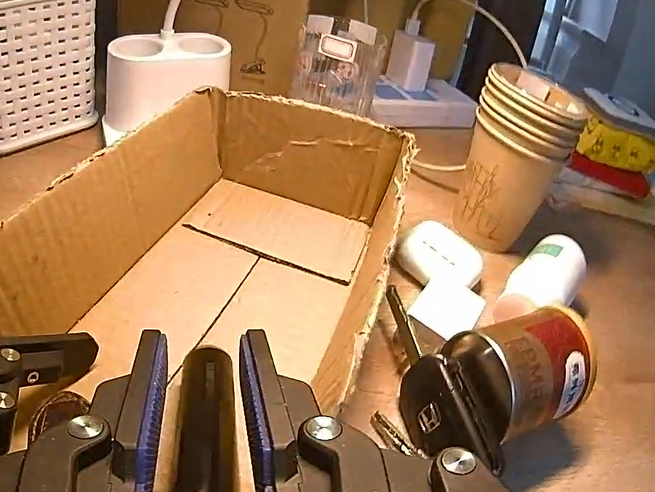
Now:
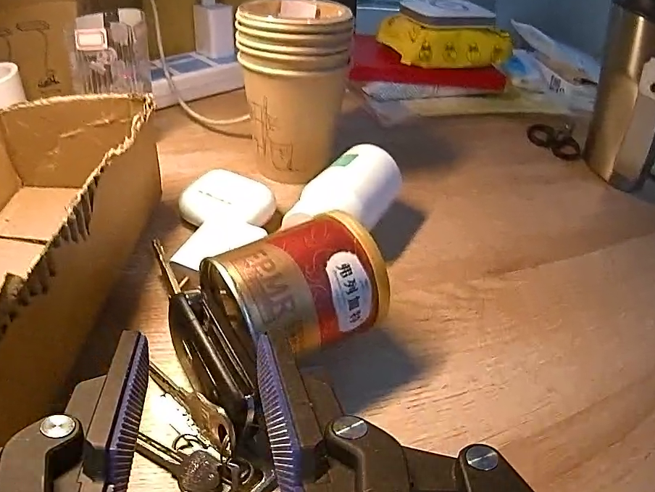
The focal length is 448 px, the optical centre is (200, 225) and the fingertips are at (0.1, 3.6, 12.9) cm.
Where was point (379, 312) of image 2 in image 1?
[576, 407]
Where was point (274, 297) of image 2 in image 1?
[532, 385]
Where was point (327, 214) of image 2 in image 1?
[559, 309]
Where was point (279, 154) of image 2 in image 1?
[486, 221]
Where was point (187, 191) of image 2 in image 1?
[410, 239]
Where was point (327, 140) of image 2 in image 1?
[528, 219]
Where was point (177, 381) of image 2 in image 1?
[400, 435]
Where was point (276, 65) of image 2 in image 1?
[515, 139]
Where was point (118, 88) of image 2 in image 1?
[348, 105]
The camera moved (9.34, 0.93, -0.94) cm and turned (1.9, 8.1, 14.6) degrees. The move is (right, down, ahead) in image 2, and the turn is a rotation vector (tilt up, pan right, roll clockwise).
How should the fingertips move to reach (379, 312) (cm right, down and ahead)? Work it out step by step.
Match in image 1: (576, 407)
Lens distortion: too large to triangulate
Depth ≈ 16.5 cm
Right of the camera ≈ 7.1 cm
Down from the camera ≈ 3.5 cm
Offset = (right, down, depth) − fingertips = (7.1, 3.5, 16.5) − (0.1, 3.6, 12.9) = (7.0, -0.1, 3.6) cm
Would the fingertips close on that exact spot? no
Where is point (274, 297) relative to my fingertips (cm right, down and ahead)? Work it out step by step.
Match in image 1: (532, 385)
Lens distortion: too large to triangulate
Depth ≈ 15.3 cm
Right of the camera = (x − centre x) × depth ÷ focal length = (274 − 200) × 15.3 ÷ 448 = 2.5 cm
Down from the camera = (y − centre y) × depth ÷ focal length = (297 − 225) × 15.3 ÷ 448 = 2.5 cm
Offset = (right, down, depth) − fingertips = (2.5, 2.5, 15.3) − (0.1, 3.6, 12.9) = (2.4, -1.1, 2.4) cm
Would the fingertips close on that exact spot? no
